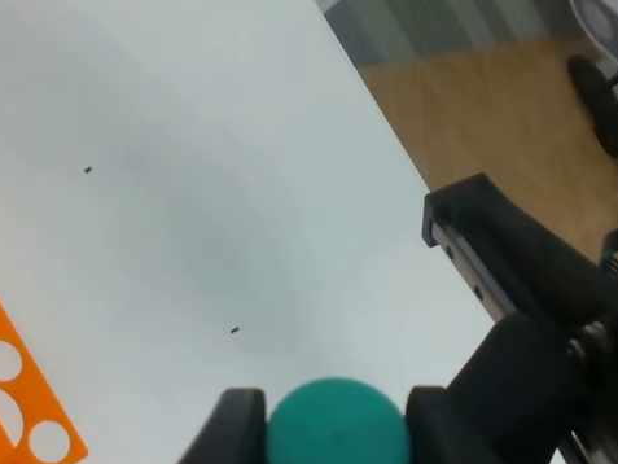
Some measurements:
- depth at point x=14, y=74: 17.8in.
- depth at point x=255, y=170: 21.9in.
- depth at point x=42, y=349: 15.1in.
- depth at point x=229, y=303: 18.9in.
- depth at point x=245, y=73: 23.6in.
- depth at point x=398, y=249: 24.8in.
